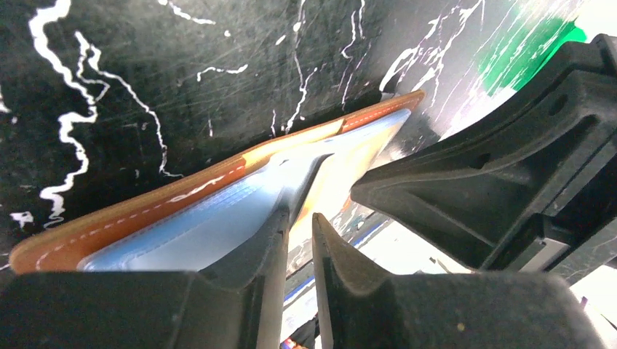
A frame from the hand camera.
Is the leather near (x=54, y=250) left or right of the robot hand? Should be left.
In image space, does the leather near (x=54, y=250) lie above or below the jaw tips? The leather near (x=54, y=250) appears below the jaw tips in the image.
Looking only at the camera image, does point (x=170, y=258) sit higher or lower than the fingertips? Point (x=170, y=258) is lower in the camera image.
